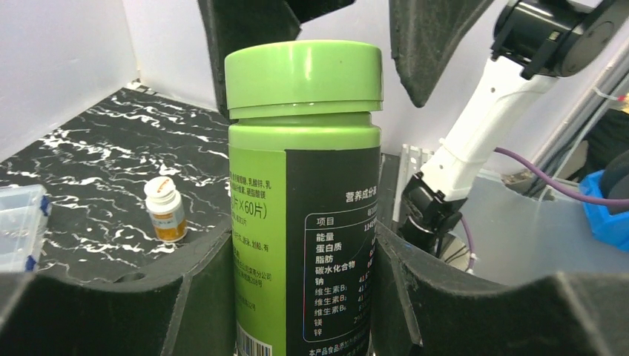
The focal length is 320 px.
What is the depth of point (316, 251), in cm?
9.1
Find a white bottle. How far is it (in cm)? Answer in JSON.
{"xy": [165, 207], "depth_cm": 47.0}
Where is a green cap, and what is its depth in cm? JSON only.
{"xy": [295, 77], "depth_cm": 8.1}
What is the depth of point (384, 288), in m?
0.103
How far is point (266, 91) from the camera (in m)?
0.084
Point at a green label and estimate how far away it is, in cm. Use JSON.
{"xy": [256, 166], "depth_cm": 8.9}
